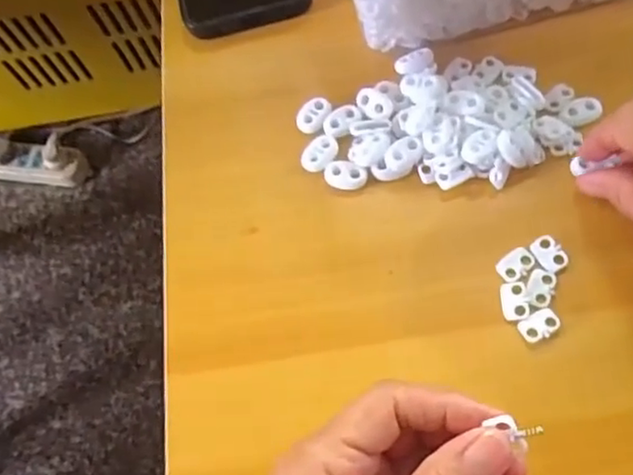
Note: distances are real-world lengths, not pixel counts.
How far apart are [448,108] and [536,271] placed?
96 mm

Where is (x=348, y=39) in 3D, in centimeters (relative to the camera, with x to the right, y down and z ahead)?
(1.9, -11.5, 37.2)

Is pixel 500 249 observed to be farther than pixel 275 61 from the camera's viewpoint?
No

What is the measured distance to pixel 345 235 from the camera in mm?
334

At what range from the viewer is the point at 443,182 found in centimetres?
32.9

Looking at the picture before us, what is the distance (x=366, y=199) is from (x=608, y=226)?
12.3 centimetres

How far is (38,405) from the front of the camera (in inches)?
34.72

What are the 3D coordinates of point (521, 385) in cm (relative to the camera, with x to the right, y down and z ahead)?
(9.5, 6.9, 29.3)

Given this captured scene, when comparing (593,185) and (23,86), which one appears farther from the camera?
(23,86)

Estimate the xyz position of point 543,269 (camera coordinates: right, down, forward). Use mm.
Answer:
(111, 16, 307)

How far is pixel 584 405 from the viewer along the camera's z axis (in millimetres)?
283

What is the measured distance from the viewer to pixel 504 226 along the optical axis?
0.321 meters

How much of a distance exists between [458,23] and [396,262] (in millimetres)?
144

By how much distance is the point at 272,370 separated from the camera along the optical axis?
0.316m

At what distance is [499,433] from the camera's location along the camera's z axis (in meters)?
0.227

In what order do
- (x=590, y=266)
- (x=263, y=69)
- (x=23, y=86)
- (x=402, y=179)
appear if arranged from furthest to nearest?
(x=23, y=86) → (x=263, y=69) → (x=402, y=179) → (x=590, y=266)

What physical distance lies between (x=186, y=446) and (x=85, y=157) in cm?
78.2

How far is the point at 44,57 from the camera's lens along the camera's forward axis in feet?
2.963

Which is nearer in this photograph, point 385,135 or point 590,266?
point 590,266

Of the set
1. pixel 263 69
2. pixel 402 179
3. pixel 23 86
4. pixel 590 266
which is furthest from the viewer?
pixel 23 86

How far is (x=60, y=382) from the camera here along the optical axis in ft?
2.928

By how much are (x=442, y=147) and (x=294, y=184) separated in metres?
0.081

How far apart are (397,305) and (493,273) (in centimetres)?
5.0
